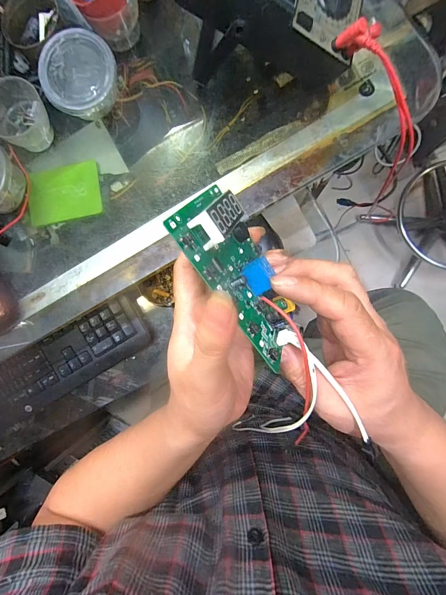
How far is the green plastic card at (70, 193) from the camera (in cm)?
37.1
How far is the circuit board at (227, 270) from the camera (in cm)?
19.4
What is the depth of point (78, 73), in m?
0.294
